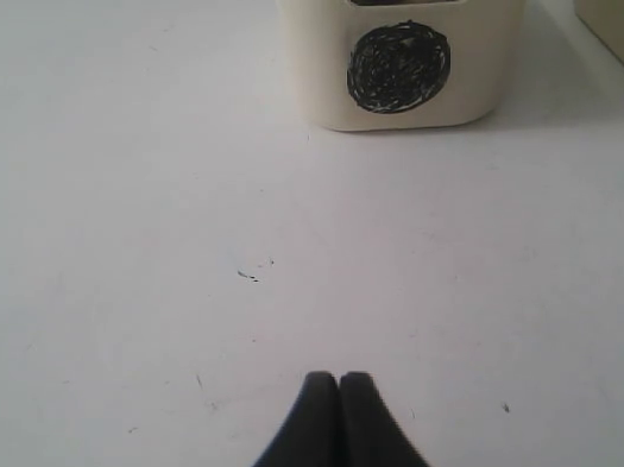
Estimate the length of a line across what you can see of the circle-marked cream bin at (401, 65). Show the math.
Physical size ≈ 15.1 cm
Opposite edges: (291, 65), (510, 65)
Apparent size = 510 - 291 = 219 px
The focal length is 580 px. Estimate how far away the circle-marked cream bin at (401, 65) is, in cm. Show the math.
Distance from the camera = focal length · physical size / apparent size = 580 · 15.1 / 219 = 40.0 cm
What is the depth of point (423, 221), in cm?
35.3
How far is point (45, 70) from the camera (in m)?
0.524
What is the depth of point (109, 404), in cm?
26.5
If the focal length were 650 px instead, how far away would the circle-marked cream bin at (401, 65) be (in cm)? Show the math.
Distance from the camera = focal length · physical size / apparent size = 650 · 15.1 / 219 = 44.8 cm
